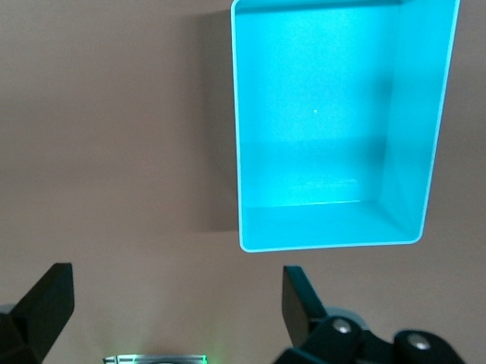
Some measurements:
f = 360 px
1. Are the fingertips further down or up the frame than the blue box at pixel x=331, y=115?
down
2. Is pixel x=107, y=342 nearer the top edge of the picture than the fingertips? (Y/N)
N
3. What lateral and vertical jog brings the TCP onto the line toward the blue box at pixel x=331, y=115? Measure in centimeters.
19.4 centimetres to the right and 6.0 centimetres up
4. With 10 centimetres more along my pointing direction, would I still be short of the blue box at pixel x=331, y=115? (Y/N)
Y
